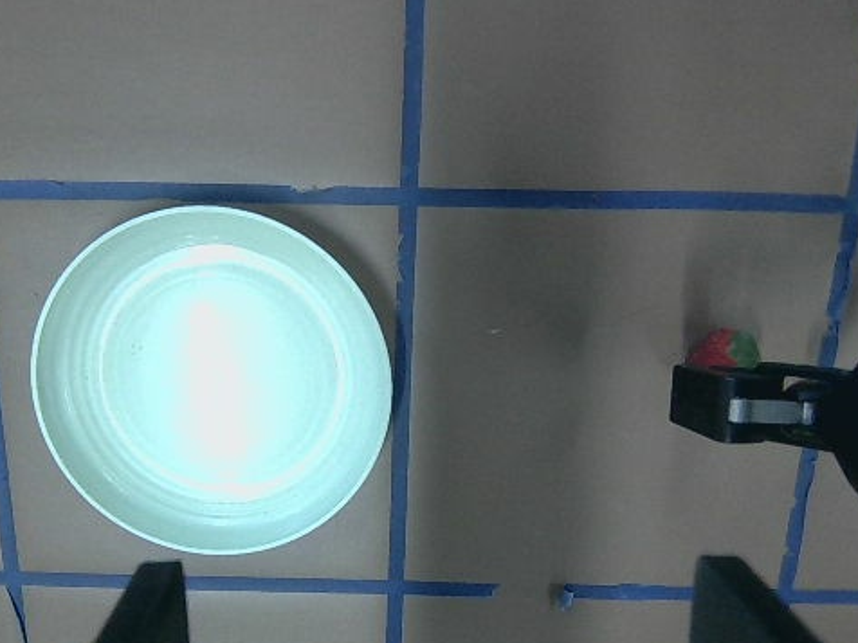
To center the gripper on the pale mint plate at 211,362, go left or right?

left

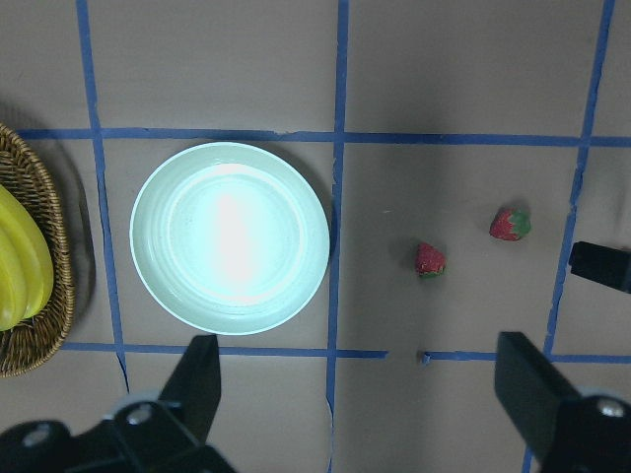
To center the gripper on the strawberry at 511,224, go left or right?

right

